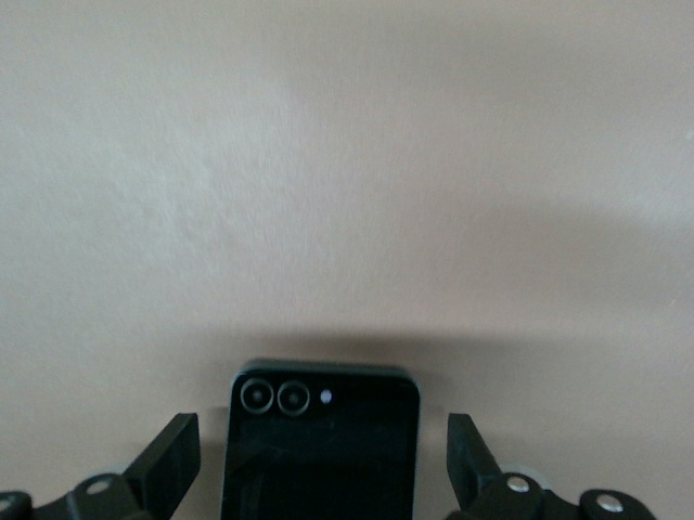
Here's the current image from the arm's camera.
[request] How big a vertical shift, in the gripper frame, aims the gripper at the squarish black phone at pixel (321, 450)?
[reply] Down: 2 mm
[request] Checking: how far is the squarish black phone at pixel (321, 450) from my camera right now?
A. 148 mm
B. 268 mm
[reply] A
